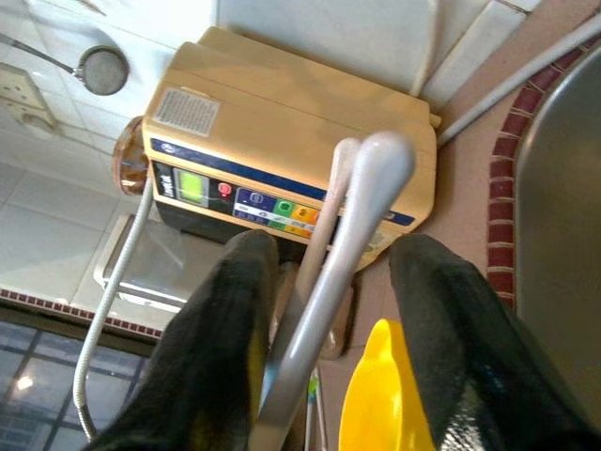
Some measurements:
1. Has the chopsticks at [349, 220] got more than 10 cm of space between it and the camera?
No.
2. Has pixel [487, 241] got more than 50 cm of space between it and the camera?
No.
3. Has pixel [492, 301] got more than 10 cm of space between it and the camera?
No.
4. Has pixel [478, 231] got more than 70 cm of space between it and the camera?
No.
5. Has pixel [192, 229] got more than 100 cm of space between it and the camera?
No.
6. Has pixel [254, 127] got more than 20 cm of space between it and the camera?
Yes.
